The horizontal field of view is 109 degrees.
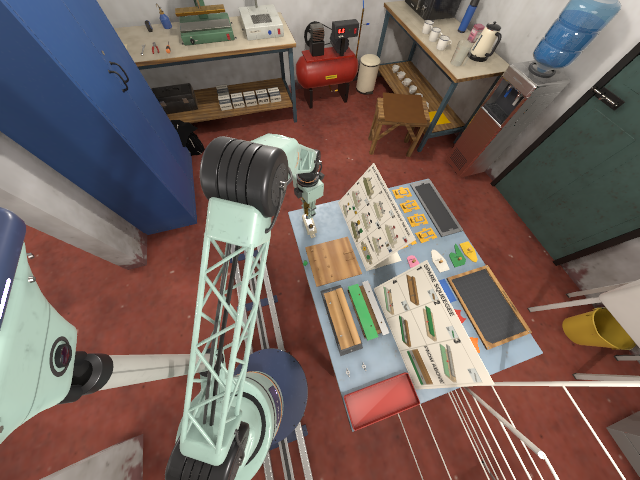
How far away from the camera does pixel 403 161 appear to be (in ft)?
8.542

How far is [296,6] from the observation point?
7.842 ft

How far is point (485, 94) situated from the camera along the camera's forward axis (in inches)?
92.61

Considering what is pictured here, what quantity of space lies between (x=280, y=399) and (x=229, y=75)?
3.333 metres

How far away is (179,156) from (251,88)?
4.288 feet

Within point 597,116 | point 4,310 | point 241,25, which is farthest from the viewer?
point 241,25

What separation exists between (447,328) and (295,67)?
334.1cm

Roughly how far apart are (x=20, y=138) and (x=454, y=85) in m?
2.950

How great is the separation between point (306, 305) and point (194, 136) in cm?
215.5

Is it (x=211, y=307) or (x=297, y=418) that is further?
(x=211, y=307)

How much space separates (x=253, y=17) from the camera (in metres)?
2.110

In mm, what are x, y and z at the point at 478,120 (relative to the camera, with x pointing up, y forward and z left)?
(1109, 2118, -1471)

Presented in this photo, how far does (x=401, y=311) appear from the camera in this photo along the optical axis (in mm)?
951

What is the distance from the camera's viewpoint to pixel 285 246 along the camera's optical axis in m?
2.089

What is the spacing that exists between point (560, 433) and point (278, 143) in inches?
99.31

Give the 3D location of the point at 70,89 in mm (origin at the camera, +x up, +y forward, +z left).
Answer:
(691, 1048, 1146)

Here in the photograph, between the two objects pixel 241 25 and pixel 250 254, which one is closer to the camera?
pixel 250 254

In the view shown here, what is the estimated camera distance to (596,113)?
1607 millimetres

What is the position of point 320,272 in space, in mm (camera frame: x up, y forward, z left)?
(-156, 1097, -2)

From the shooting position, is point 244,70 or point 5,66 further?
point 244,70

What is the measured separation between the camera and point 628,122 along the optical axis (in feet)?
4.870

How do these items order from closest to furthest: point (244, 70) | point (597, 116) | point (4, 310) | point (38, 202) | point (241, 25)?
point (4, 310) → point (38, 202) → point (597, 116) → point (241, 25) → point (244, 70)

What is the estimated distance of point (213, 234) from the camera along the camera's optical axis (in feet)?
1.243
